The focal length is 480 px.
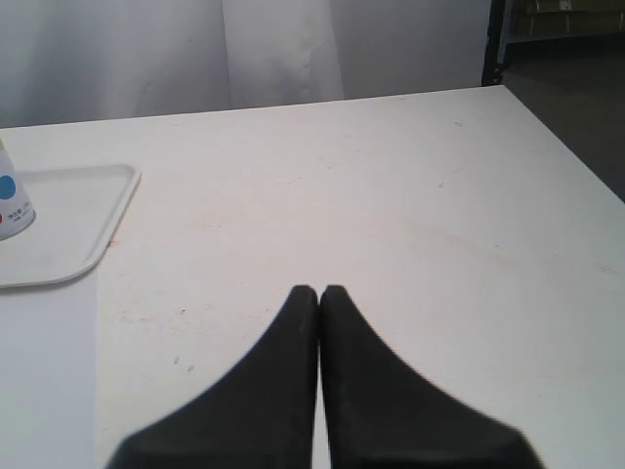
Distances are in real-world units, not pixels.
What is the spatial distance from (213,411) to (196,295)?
1.078ft

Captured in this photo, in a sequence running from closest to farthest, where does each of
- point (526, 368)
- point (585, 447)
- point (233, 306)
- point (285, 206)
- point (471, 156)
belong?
point (585, 447) < point (526, 368) < point (233, 306) < point (285, 206) < point (471, 156)

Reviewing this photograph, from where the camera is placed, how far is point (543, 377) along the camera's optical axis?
30.6 cm

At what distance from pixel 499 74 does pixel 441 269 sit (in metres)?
0.61

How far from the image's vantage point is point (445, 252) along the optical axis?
0.41 metres

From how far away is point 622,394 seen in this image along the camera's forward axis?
0.29 m

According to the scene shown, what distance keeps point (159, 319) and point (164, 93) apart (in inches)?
21.76

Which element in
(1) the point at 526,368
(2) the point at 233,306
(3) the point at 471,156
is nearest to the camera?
(1) the point at 526,368

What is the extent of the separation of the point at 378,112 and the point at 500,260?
0.33 meters

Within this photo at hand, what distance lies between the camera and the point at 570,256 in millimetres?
398

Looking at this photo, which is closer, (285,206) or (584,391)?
(584,391)

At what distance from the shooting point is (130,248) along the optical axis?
443 millimetres

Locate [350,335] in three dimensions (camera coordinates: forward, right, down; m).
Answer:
(0.098, 0.008, 0.025)

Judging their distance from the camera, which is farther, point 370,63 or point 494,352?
point 370,63

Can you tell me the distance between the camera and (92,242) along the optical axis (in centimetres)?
45.1

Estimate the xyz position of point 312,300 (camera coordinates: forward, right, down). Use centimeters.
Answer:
(11.9, 0.0, 2.2)

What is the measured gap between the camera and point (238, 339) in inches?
13.60

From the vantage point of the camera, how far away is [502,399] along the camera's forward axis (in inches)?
11.63

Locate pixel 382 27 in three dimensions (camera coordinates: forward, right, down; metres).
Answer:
(0.799, 0.116, -0.306)

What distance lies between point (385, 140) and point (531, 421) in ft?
1.25

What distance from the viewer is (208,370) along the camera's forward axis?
0.32m

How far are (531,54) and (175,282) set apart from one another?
325.6cm

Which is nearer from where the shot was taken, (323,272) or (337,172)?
(323,272)
